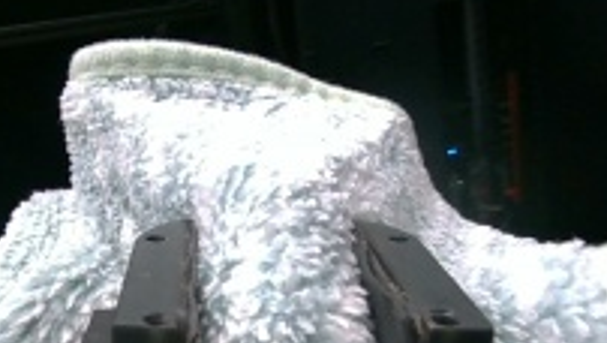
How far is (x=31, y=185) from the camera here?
1344 millimetres

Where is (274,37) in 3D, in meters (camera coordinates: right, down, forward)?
(-0.081, -0.347, 1.758)

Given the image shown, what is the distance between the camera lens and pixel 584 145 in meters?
1.928

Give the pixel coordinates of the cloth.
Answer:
(268, 188)

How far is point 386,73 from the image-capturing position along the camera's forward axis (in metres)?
1.810

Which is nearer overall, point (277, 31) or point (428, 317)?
point (428, 317)

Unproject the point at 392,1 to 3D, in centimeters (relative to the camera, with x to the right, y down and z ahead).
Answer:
(21.7, -42.9, 175.9)

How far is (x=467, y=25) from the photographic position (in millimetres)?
2230

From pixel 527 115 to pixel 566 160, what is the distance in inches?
8.46

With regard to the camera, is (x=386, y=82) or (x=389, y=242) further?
(x=386, y=82)

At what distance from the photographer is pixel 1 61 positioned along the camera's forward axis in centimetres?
128.5

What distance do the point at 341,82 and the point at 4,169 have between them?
0.943 metres

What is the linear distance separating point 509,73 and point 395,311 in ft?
7.360

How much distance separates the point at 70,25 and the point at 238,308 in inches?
56.96

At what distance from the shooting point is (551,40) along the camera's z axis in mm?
1979

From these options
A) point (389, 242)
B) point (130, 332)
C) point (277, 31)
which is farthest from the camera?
point (277, 31)

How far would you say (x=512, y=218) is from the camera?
7.435 ft

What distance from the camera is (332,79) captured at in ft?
6.128
